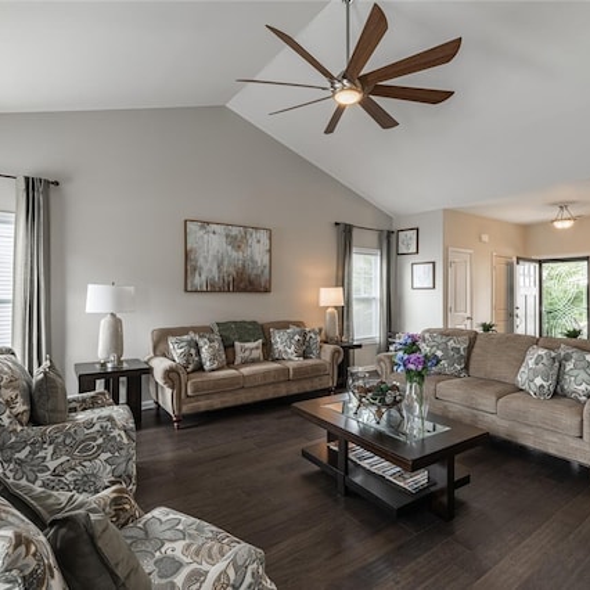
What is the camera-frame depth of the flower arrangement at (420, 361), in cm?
255.9
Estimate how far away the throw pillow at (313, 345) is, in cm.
504.3
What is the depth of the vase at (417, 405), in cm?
259.8
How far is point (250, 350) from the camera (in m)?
4.691
